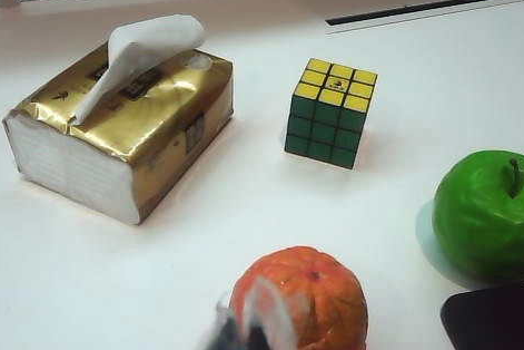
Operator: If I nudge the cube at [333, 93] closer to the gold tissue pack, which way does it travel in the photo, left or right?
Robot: left
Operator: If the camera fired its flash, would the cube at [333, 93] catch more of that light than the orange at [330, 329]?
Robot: no
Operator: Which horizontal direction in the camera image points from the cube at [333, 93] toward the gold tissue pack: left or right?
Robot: left
